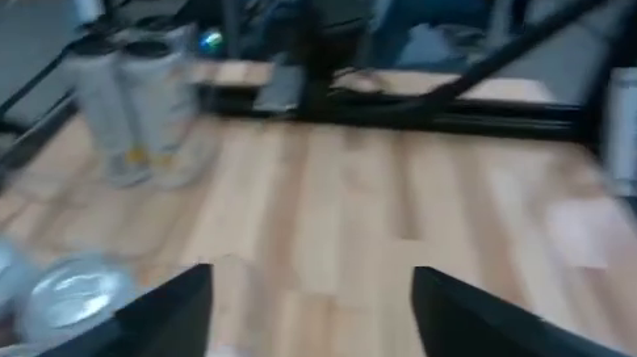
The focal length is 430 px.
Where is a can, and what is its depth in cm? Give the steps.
Location: (92, 51)
Endpoints: (86, 37), (124, 185)
Span in the image = √((124 - 86)² + (185 - 37)²) = 153 px
True span ≈ 16.6 cm
Distance = focal length · true span / span in the image = 430 · 16.6 / 153 = 46.7 cm
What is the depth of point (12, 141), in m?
0.58
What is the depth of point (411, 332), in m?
0.36
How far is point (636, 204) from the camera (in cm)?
50.1
